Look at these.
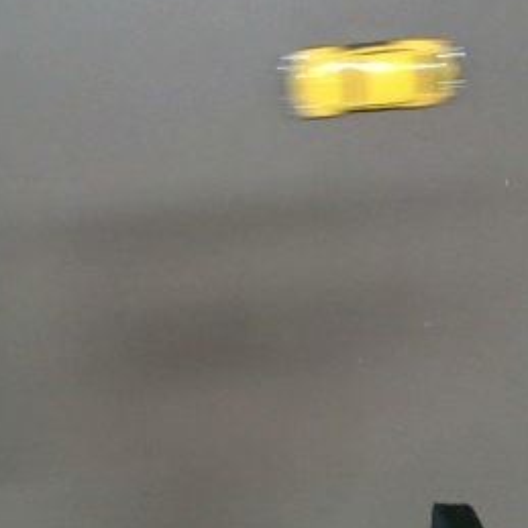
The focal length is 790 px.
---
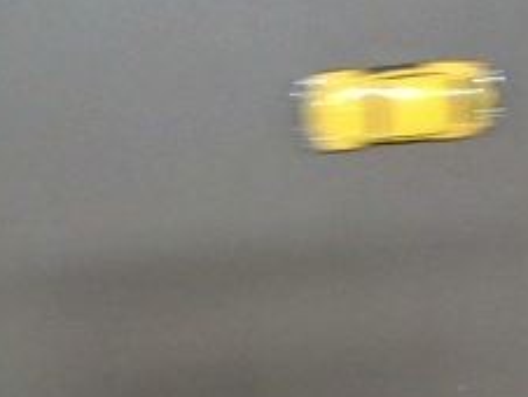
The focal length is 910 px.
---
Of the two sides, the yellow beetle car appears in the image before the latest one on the right.
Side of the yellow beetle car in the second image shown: right.
